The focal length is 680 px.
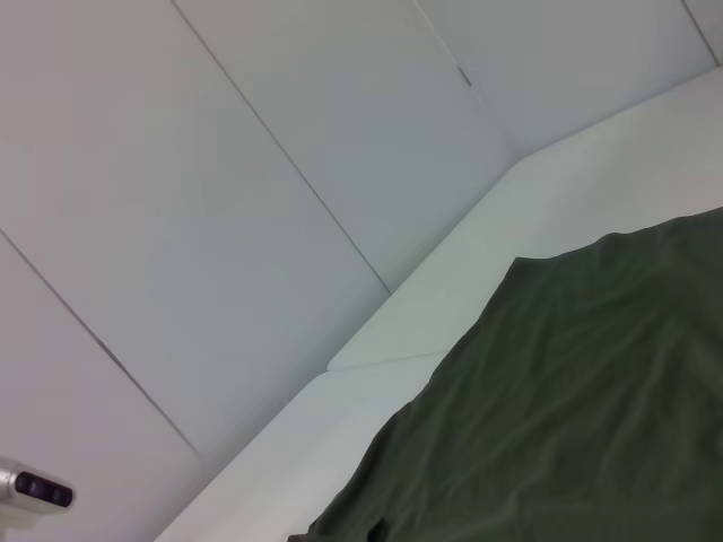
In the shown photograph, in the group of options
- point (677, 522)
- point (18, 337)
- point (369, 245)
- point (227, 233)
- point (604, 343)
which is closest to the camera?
point (677, 522)

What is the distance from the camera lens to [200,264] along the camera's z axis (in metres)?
0.976

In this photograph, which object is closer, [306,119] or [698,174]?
[698,174]

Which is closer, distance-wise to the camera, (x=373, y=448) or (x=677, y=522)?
(x=677, y=522)

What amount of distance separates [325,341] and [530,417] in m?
0.579

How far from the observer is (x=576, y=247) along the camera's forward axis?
761mm

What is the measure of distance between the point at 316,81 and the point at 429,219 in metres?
0.303

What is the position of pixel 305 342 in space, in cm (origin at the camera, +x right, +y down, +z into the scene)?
(-9.5, 10.5, 104.8)

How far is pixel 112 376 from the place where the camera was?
2.915 ft

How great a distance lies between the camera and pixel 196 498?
91.6 cm

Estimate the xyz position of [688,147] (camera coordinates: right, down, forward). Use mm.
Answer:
(372, -147, 802)

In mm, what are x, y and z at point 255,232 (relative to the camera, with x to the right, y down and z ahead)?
(-168, -64, 1031)

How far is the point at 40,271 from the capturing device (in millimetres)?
861

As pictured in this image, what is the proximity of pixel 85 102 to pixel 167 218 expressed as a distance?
18.4cm

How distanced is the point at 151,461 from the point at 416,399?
413 mm

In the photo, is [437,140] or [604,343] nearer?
[604,343]

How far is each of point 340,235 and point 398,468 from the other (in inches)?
22.75

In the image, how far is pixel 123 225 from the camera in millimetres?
926

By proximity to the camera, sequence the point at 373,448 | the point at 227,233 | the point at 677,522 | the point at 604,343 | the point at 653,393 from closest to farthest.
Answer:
the point at 677,522, the point at 653,393, the point at 604,343, the point at 373,448, the point at 227,233

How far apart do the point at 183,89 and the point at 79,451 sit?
0.514 metres

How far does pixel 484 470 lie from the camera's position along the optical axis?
499mm

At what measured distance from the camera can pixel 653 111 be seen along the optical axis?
1.009 m

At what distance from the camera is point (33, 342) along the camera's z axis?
2.771 feet
